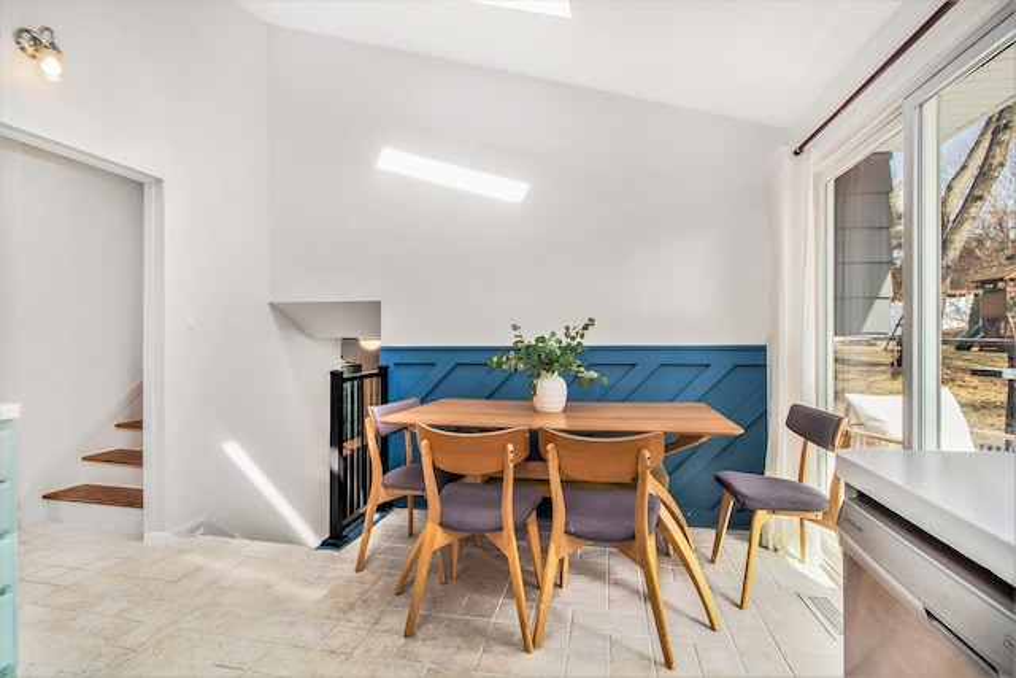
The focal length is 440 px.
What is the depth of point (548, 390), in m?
2.285
